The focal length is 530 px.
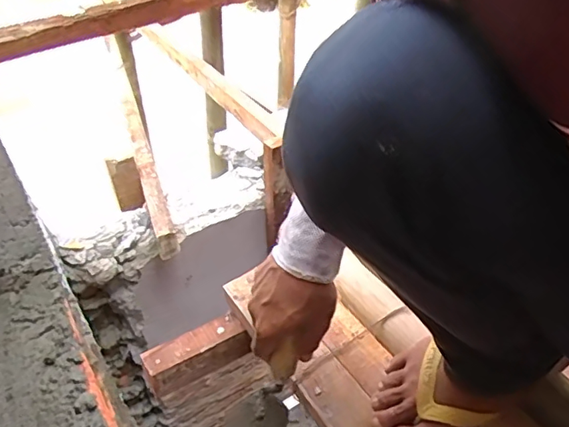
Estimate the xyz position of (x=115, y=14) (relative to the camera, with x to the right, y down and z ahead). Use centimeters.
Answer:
(-38.4, -45.2, 120.0)

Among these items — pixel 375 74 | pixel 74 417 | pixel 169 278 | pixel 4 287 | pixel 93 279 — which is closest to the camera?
pixel 375 74

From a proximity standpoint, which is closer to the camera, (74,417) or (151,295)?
(74,417)

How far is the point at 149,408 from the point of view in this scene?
1584 millimetres

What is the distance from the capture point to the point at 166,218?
1051mm

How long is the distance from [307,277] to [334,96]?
0.253m

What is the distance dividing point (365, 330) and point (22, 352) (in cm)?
42.8

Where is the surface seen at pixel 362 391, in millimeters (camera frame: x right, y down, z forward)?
(87, 199, 593)

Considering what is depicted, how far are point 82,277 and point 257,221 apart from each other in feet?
1.306

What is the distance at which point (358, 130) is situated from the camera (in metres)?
0.248

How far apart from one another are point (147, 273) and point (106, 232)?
0.126m

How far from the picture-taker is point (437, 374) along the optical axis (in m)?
0.544

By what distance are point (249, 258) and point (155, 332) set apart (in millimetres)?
288

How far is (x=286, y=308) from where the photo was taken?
0.489 m

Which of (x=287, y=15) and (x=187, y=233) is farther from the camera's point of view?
(x=287, y=15)

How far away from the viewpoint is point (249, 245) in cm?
127.4

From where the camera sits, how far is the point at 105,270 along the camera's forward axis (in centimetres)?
108.4

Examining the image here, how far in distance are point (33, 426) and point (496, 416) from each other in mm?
490

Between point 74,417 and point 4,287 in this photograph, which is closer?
point 74,417

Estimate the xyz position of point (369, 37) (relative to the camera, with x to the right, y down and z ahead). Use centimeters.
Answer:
(4.1, -8.6, 25.8)

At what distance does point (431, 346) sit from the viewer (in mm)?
565

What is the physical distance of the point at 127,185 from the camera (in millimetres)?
1149

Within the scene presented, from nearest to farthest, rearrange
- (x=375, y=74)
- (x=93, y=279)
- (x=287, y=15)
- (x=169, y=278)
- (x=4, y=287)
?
(x=375, y=74)
(x=4, y=287)
(x=93, y=279)
(x=169, y=278)
(x=287, y=15)
